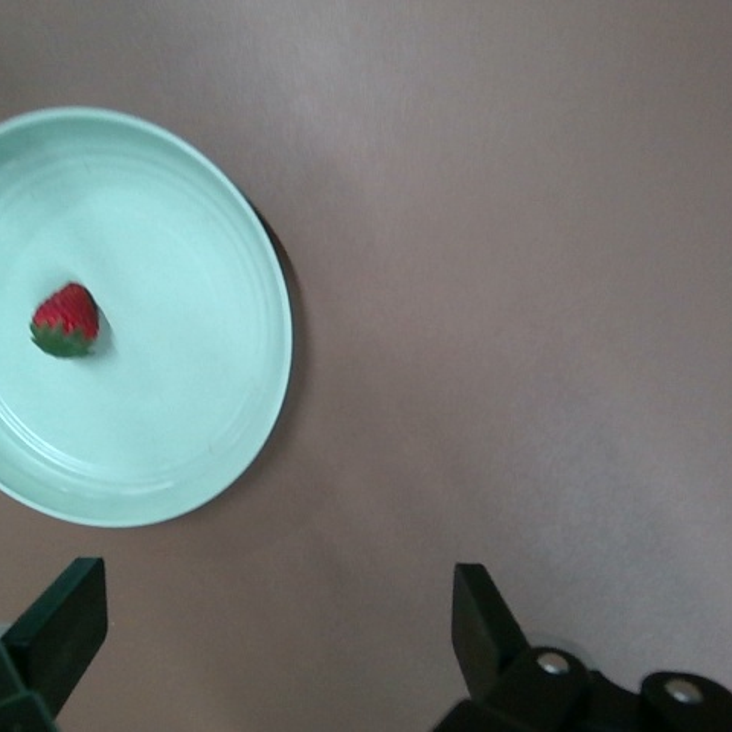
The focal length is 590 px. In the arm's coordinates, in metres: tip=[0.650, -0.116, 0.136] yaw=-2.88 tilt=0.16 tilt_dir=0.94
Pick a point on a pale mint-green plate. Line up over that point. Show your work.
Pale mint-green plate: at (127, 435)
Spot straight below the gripper: (331, 442)
Offset right in the picture ≈ -0.108 m
Offset up in the picture ≈ 0.003 m
Picture right, in the arm's axes = (cos(yaw), sin(yaw)) = (cos(-2.88), sin(-2.88)) = (-0.966, -0.259)
Picture up, in the arm's axes = (-sin(yaw), cos(yaw)) = (0.259, -0.966)
Move = offset right * picture right + offset up * picture up = -0.108 * (-0.966, -0.259) + 0.003 * (0.259, -0.966) = (0.105, 0.025) m
Goal = tip + move = (0.650, -0.116) + (0.105, 0.025) = (0.755, -0.091) m
Distance to move = sqrt(0.105^2 + 0.025^2) = 0.108 m
Lined up before moving (within 0.02 m)? 0.108 >= 0.02, so no
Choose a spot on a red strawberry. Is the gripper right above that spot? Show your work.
Red strawberry: at (66, 319)
Spot straight below the gripper: (331, 442)
Offset right in the picture ≈ -0.123 m
Offset up in the picture ≈ 0.067 m
Picture right, in the arm's axes = (cos(yaw), sin(yaw)) = (cos(-2.88), sin(-2.88)) = (-0.966, -0.259)
Picture up, in the arm's axes = (-sin(yaw), cos(yaw)) = (0.259, -0.966)
Move = offset right * picture right + offset up * picture up = -0.123 * (-0.966, -0.259) + 0.067 * (0.259, -0.966) = (0.136, -0.033) m
Goal = tip + move = (0.650, -0.116) + (0.136, -0.033) = (0.786, -0.149) m
Distance to move = sqrt(0.136^2 + (-0.033)^2) = 0.140 m
Lined up (within 0.02 m)? 0.140 >= 0.02, so no
